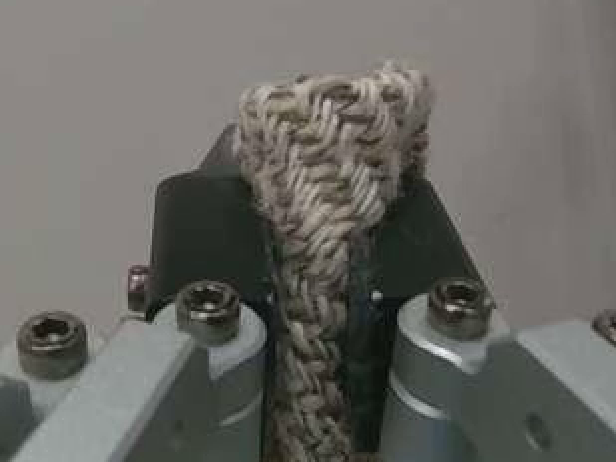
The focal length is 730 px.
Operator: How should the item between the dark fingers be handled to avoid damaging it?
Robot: It should be held with a firm but gentle grip and moved slowly so that its strands do not snag or fray.
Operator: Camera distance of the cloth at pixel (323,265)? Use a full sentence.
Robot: From where the picture was taken, the cloth at pixel (323,265) is about 14.7 centimetres away.
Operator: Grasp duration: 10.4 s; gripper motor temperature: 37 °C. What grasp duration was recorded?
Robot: The recorded grasp duration was 10.4 s.
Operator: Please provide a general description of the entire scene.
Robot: Two dark gripper fingers, mounted on grey parts with visible socket-head screws, are pinching a beige and brown textured textile. The textile bulges out above the fingertips and narrows between them. The background is a plain, dim greyish surface.
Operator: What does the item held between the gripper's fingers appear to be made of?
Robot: Woven or knitted fibre yarn
